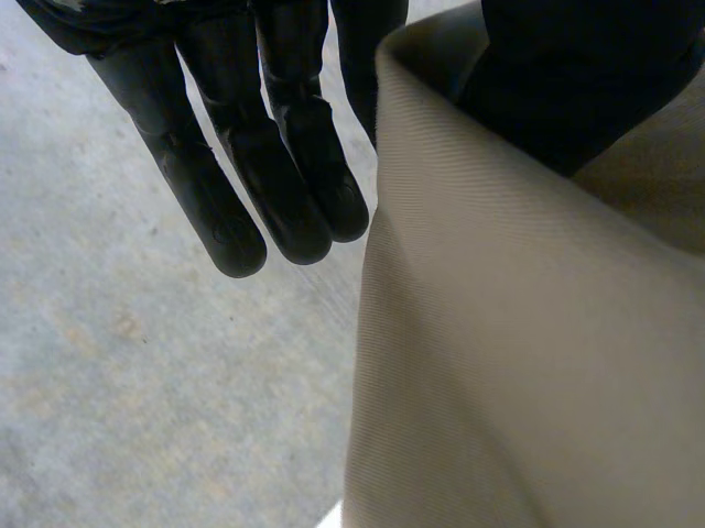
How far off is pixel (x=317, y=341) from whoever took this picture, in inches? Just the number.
26.7
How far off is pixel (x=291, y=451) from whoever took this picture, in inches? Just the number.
25.6
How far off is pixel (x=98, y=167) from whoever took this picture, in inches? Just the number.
24.5
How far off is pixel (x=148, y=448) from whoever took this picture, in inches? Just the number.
23.7
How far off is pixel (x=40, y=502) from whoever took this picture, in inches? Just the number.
22.2
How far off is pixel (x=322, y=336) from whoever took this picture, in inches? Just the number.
26.8
